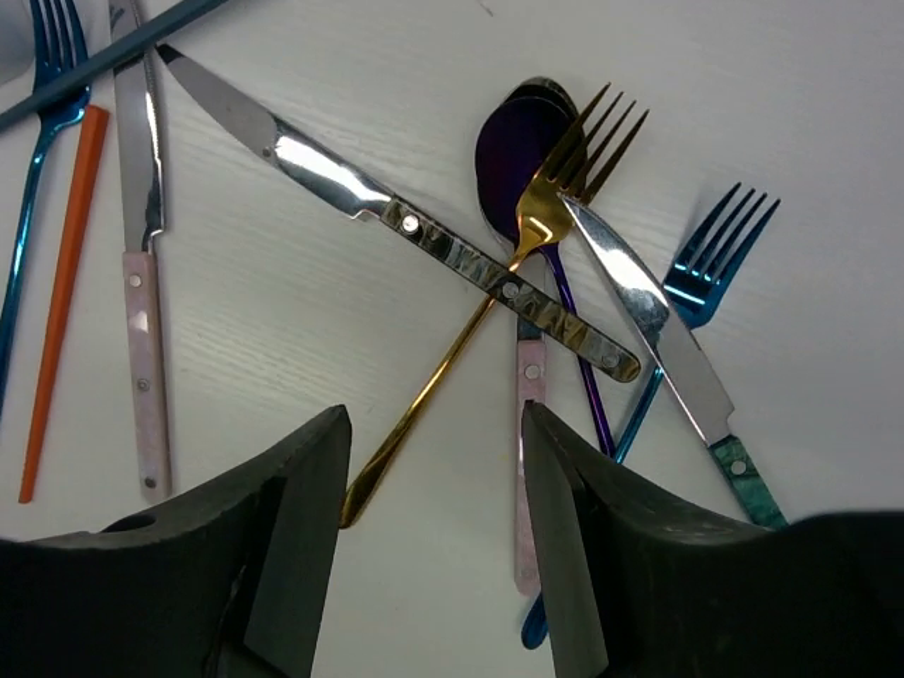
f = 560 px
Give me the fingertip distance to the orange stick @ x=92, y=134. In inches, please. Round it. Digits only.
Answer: 8
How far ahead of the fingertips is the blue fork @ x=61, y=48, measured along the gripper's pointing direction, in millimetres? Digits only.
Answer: 154
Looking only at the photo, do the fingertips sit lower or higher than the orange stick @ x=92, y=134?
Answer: lower
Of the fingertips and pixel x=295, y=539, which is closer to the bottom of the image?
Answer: pixel x=295, y=539
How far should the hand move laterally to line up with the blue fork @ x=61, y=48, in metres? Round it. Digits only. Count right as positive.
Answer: -0.15
